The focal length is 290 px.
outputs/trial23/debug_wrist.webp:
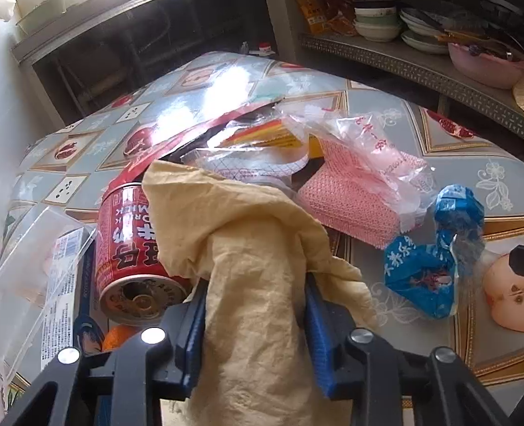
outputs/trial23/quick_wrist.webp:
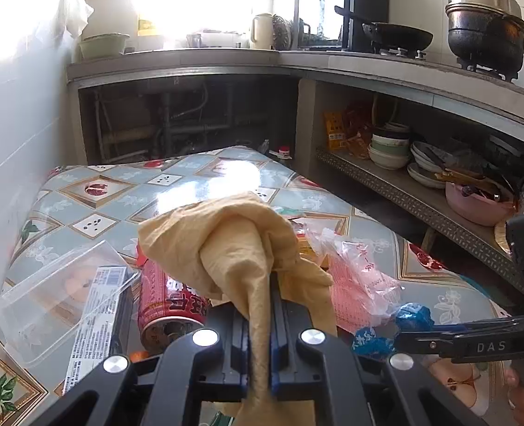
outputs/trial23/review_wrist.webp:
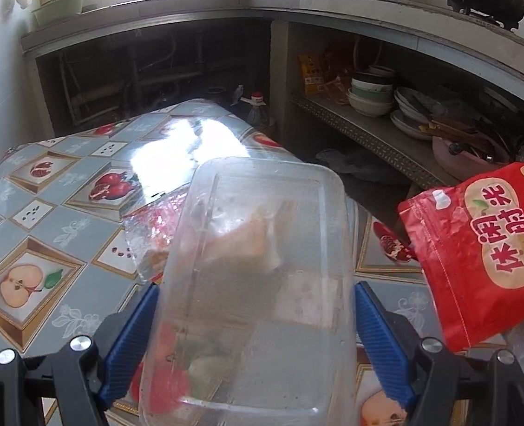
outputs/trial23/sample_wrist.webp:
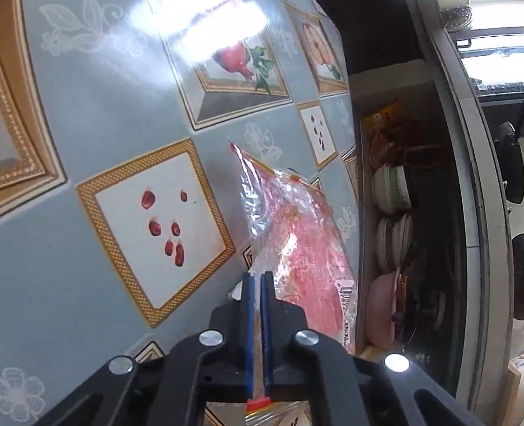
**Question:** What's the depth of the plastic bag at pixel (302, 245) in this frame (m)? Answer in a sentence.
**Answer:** I'd estimate 0.158 m.

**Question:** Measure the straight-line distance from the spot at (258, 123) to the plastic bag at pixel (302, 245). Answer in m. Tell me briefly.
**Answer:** Around 0.093 m, point to point.

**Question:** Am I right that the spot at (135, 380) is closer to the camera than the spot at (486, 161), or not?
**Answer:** Yes.

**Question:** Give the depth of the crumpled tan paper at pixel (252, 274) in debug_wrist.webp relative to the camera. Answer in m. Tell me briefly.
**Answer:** Around 0.105 m.

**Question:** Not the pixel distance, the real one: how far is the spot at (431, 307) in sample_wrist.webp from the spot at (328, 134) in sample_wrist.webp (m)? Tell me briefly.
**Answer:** 0.876 m

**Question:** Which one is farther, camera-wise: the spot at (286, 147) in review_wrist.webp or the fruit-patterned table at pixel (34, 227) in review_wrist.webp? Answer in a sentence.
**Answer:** The spot at (286, 147) in review_wrist.webp is farther.

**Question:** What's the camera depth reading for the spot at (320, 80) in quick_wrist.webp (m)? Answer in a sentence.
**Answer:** Its depth is about 1.057 m.

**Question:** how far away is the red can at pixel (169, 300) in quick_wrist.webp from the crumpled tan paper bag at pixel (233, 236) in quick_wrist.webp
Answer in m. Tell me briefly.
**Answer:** Looks like 0.137 m.

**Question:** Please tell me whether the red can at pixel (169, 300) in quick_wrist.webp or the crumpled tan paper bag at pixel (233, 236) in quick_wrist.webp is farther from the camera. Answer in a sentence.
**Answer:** It would be the red can.

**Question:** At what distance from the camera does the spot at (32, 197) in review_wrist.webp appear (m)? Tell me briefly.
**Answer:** Close to 0.373 m.

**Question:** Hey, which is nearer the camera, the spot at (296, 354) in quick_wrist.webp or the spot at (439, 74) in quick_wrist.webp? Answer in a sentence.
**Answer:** It's the spot at (296, 354) in quick_wrist.webp.

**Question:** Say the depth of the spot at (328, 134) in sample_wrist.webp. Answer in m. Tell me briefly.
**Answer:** Somewhere near 0.307 m.

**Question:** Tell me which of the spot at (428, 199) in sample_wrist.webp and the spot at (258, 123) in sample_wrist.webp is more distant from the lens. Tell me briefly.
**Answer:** The spot at (428, 199) in sample_wrist.webp, by depth.

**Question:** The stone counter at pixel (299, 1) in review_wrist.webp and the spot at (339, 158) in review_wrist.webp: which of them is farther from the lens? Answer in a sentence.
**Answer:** The spot at (339, 158) in review_wrist.webp is the farther one.

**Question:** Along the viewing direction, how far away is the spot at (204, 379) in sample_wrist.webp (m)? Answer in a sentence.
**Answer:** It's roughly 0.066 m from the lens.

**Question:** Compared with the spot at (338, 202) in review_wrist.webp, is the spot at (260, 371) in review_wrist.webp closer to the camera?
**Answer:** Yes.

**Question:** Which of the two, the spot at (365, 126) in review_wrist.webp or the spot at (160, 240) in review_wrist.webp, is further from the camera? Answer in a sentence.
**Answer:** The farther one is the spot at (365, 126) in review_wrist.webp.

